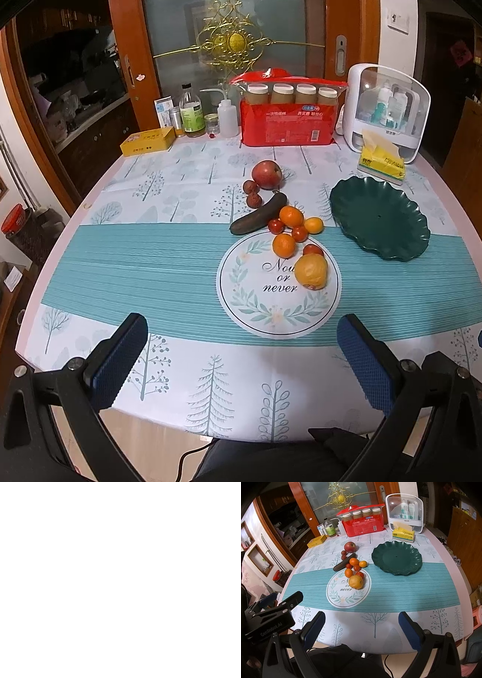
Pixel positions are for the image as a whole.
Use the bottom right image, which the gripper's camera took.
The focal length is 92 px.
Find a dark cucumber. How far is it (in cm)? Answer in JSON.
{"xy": [345, 564], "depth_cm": 43.1}
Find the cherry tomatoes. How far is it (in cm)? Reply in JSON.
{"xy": [357, 568], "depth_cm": 40.0}
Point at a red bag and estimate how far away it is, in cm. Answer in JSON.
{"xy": [362, 524], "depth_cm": 53.7}
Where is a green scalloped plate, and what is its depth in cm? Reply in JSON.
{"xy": [396, 557], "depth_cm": 40.0}
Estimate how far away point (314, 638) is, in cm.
8.0
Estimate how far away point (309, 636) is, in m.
0.07
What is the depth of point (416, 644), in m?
0.06
